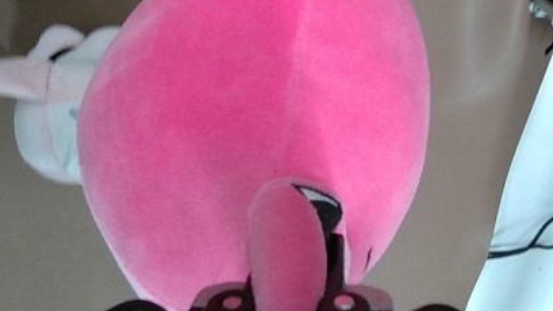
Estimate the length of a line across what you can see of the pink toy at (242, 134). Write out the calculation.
Physical span ~ 12.1 cm
Opposite edges: (103, 60), (401, 220)
Apparent span = sqrt((401 - 103)**2 + (220 - 60)**2) = 338 px
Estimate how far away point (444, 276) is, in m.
0.842
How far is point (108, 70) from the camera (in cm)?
18.7
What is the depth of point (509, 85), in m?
0.662
